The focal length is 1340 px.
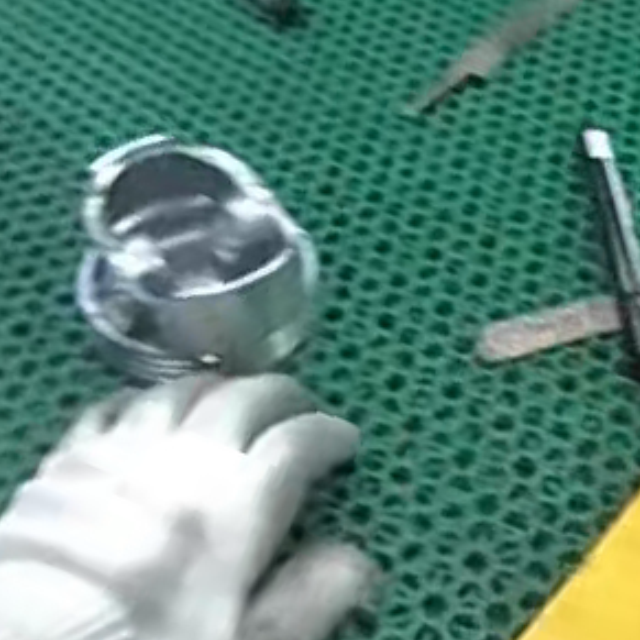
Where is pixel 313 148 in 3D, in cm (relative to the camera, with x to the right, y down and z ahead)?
(-0.2, -7.5, 58.9)

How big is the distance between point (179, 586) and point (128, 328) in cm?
14.0

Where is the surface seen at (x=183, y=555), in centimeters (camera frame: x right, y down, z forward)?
(-3.9, 6.7, 38.6)

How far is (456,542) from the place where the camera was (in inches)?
17.37

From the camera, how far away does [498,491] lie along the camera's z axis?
0.455 m

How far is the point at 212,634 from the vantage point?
37.7cm

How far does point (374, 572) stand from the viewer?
1.414ft

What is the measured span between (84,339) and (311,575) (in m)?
0.150

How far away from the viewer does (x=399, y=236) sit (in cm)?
54.5

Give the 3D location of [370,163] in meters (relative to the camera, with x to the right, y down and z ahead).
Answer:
(0.022, -0.067, 0.578)

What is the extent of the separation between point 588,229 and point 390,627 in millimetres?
204

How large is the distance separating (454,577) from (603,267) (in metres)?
0.159

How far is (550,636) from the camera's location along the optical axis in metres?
0.343

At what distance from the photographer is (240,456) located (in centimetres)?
41.8

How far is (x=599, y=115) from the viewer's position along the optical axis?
1.970 feet

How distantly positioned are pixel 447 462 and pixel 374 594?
0.060m

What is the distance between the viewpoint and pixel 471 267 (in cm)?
53.0
